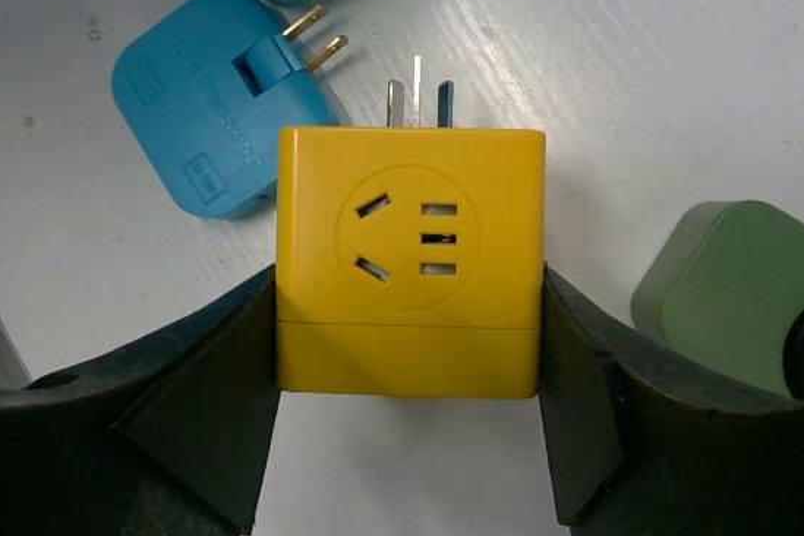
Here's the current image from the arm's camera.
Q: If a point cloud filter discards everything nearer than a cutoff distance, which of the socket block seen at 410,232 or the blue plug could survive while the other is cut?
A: The blue plug.
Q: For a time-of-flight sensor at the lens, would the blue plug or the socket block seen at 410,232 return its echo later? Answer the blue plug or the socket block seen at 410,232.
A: The blue plug.
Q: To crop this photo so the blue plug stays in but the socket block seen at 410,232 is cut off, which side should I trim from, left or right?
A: Right.
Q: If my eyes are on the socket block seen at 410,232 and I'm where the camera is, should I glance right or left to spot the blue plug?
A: Left.
